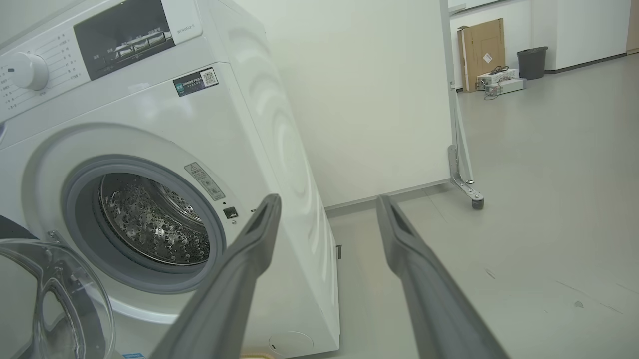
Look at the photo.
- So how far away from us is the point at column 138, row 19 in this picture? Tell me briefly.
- Roughly 31.2 centimetres.
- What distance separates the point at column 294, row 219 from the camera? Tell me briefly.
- Its depth is about 49.3 centimetres.
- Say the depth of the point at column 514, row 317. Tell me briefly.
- It's about 55.9 centimetres away.
